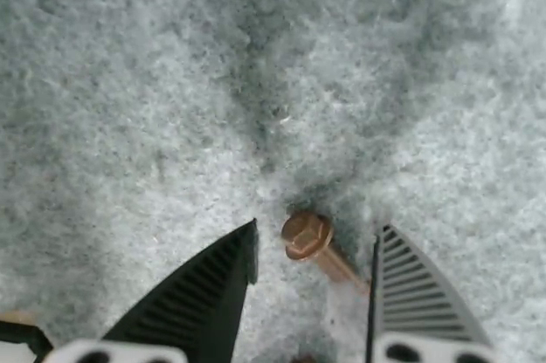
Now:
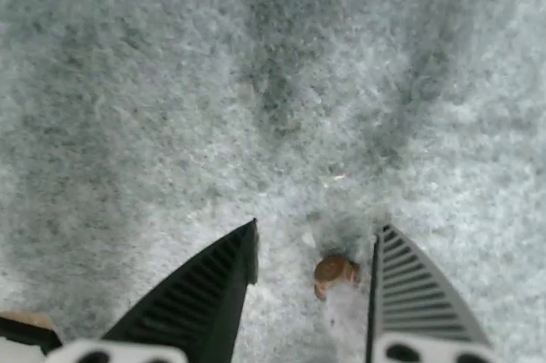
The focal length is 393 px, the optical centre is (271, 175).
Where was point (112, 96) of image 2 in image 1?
[39, 68]
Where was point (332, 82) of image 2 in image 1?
[257, 14]
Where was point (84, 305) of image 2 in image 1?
[61, 298]
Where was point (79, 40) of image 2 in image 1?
out of view
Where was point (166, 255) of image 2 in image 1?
[128, 232]
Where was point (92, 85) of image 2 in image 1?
[18, 60]
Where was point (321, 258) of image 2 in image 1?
[288, 214]
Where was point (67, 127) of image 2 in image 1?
[4, 109]
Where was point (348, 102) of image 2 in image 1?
[279, 34]
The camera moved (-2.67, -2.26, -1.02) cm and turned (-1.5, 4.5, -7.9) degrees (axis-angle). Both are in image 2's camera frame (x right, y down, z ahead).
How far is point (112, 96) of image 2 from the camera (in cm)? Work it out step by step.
Same point in image 1: (39, 68)
Lens distortion: small
Without the rotation = (39, 68) rotated by (1.5, -4.5, 7.9) degrees = (12, 16)
Shift in x = 12 - 112 = -100 px
Pixels from centre = 12 - 271 = -259 px
Depth = (focal length * move right - pixels from centre * move ahead) / shift = (393 * (-2.67) - (-259) * (-1.02)) / (-100) = (-1049.31 - 264.18) / (-100) = -1313.49 / (-100) = 13.1 cm
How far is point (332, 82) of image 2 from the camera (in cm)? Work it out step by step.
Same point in image 1: (257, 14)
Lens distortion: small
Without the rotation = (257, 14) rotated by (1.5, -4.5, 7.9) degrees = (249, -1)
Shift in x = 249 - 332 = -83 px
Pixels from centre = 249 - 271 = -22 px
Depth = (focal length * move right - pixels from centre * move ahead) / shift = (393 * (-2.67) - (-22) * (-1.02)) / (-83) = (-1049.31 - 22.44) / (-83) = -1071.75 / (-83) = 12.9 cm
